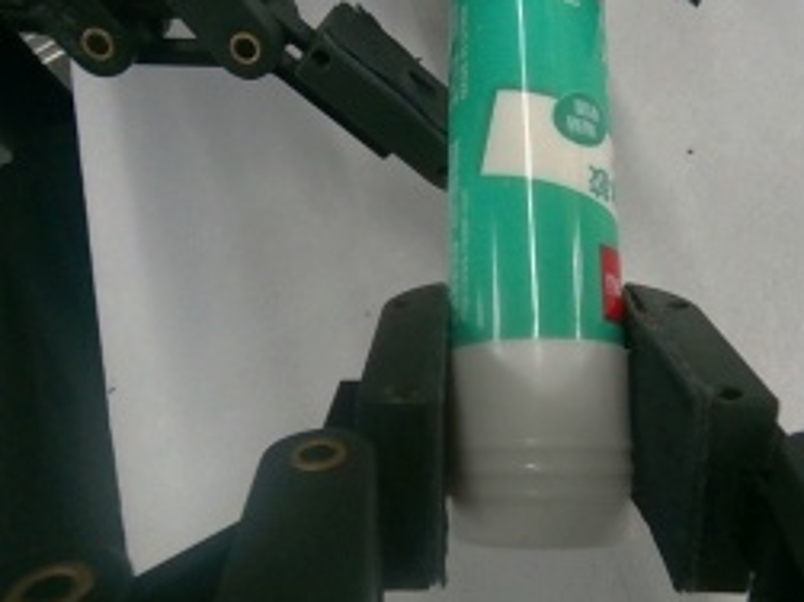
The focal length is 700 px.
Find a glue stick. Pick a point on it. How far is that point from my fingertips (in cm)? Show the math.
Where the fingertips would meet: pixel (528, 344), depth ~ 11.2 cm
Glue stick: pixel (536, 292), depth ~ 7.8 cm
Forward = object depth - fingertip depth = 7.8 - 11.2 = -3.4 cm
Right of the fingertips ~ -0.2 cm
Down from the fingertips ~ -0.8 cm
Straight-line distance = sqrt(forward**2 + right**2 + down**2) = sqrt((-3.4)**2 + (-0.2)**2 + (-0.8)**2) = 3.5 cm
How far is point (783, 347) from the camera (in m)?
0.13
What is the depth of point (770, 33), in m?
0.15
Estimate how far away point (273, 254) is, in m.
0.17
